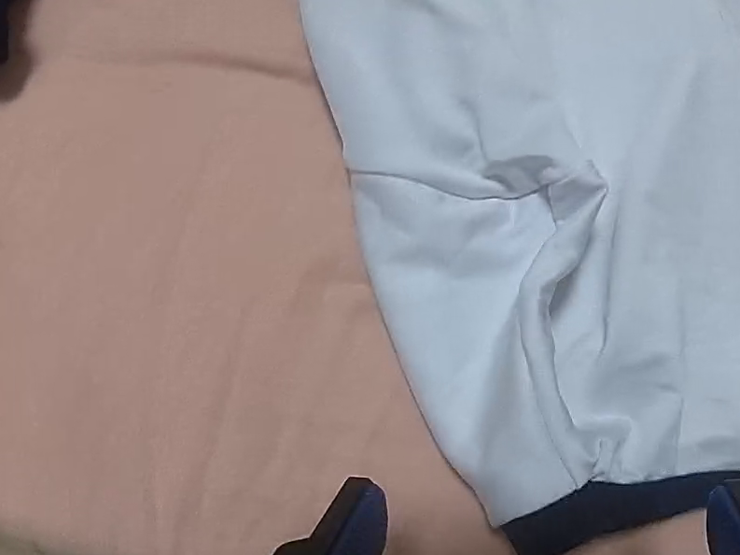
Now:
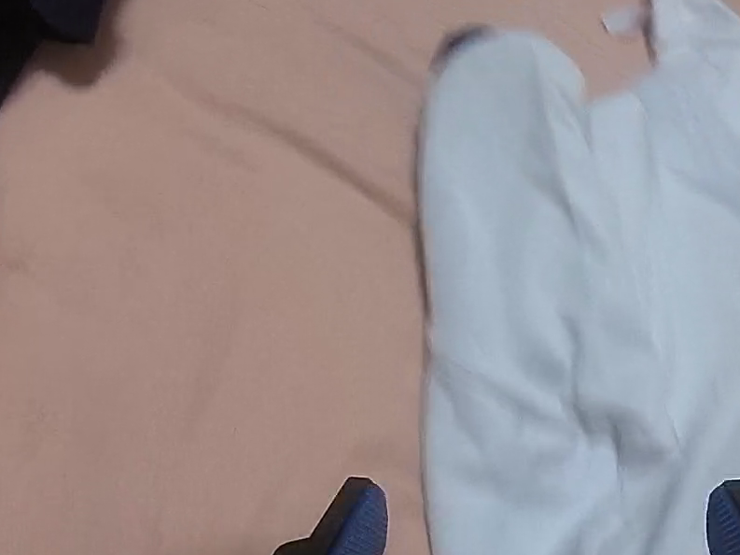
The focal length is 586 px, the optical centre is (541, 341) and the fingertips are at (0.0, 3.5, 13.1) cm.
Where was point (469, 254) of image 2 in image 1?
[364, 81]
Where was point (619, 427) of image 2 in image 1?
[540, 179]
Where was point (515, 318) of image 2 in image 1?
[415, 116]
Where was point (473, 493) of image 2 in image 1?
[414, 273]
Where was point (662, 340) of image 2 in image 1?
[570, 100]
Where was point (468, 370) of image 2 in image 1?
[384, 172]
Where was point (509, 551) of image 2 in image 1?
[463, 320]
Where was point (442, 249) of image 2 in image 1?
[336, 85]
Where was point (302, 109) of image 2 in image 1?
[201, 34]
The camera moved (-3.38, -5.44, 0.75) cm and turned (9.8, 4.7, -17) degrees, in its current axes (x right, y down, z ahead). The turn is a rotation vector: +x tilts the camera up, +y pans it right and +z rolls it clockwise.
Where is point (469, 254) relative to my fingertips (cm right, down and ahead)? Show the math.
In image 1: (364, 81)
Lens distortion: too large to triangulate
Depth by eye ≈ 20.6 cm
Right of the camera = (x - centre x) × depth / focal length = (469 - 541) × 20.6 / 586 = -2.5 cm
Down from the camera = (y - centre y) × depth / focal length = (254 - 341) × 20.6 / 586 = -3.1 cm
From the fingertips = (right, down, depth) - fingertips = (-2.5, -3.1, 20.6) - (0.0, 3.5, 13.1) = (-2.5, -6.6, 7.5) cm
Between the fingers? no
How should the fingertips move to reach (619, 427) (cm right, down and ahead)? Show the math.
In image 1: (540, 179)
Lens distortion: small
Without the rotation = (540, 179) rotated by (-9.8, -4.7, 17) degrees = (525, 281)
Parallax in y = 281 - 427 = -146 px
Pixels from centre = 281 - 341 = -60 px
Depth = (focal length × move down - pixels from centre × move ahead) / parallax = (586 × (-5.44) - (-60) × 0.75) / (-146) = (-3187.84 - (-45)) / (-146) = -3142.84 / (-146) = 21.5 cm
Right of the camera = (x - centre x) × depth / focal length = (619 - 541) × 21.5 / 586 = 2.9 cm
Down from the camera = (y - centre y) × depth / focal length = (427 - 341) × 21.5 / 586 = 3.2 cm
From the fingertips = (right, down, depth) - fingertips = (2.9, 3.2, 21.5) - (0.0, 3.5, 13.1) = (2.9, -0.3, 8.4) cm
Between the fingers? no
